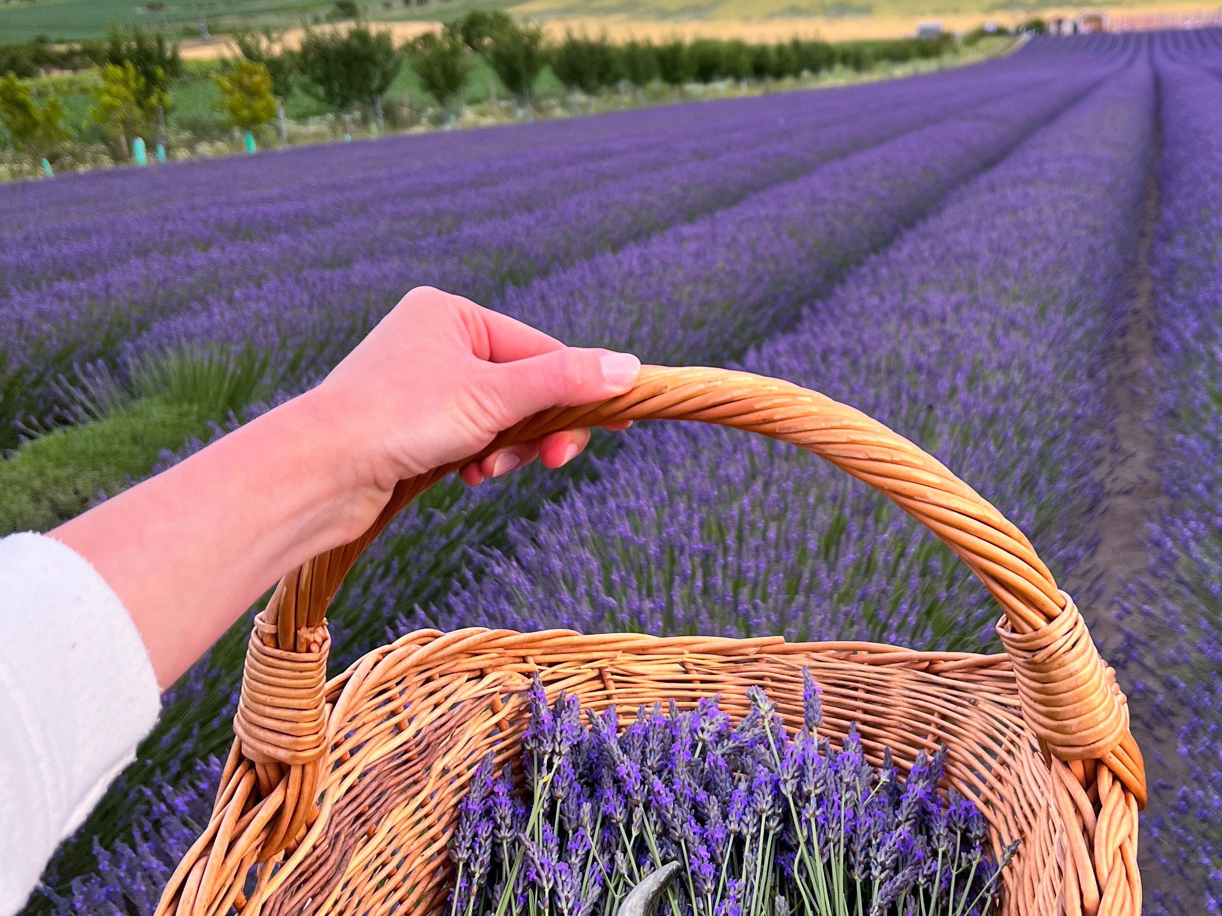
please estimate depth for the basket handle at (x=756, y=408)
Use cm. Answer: Approx. 53.2 centimetres
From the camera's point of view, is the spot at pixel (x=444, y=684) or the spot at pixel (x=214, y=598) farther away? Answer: The spot at pixel (x=444, y=684)
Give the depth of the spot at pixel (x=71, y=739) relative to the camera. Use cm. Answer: Approx. 34.8 centimetres
